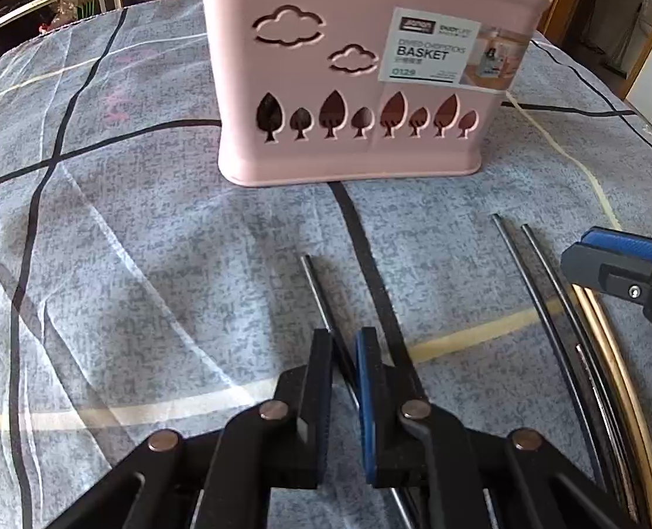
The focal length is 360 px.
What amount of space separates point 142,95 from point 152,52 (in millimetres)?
76

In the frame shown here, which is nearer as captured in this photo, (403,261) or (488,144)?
(403,261)

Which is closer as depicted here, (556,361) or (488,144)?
(556,361)

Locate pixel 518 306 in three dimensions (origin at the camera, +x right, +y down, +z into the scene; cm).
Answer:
(8.5, 1.9, 14.3)

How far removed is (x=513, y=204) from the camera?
174mm

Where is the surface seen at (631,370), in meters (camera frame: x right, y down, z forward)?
(0.150, 0.055, 0.125)

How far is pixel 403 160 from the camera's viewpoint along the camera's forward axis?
17.6cm

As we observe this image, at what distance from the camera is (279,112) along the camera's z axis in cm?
14.6

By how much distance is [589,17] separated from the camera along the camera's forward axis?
1947 millimetres

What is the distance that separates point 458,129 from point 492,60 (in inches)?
1.71

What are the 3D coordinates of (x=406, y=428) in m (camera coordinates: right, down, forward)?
(0.018, 0.038, 0.076)

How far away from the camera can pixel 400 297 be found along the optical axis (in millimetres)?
141

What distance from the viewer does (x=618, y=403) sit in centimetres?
11.7

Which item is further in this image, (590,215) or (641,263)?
(590,215)

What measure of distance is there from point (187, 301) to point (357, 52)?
0.385 ft

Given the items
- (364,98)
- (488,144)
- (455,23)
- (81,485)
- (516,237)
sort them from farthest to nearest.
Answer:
(488,144) > (516,237) > (364,98) > (455,23) > (81,485)

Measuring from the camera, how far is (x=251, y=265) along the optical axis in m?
0.14

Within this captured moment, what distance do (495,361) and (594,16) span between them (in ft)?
12.11

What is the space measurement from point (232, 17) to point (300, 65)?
0.03m

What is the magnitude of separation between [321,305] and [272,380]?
3.5 centimetres

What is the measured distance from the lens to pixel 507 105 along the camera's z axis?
23.1 cm

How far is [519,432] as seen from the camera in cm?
6.7

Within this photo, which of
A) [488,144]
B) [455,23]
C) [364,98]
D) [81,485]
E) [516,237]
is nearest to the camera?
[81,485]
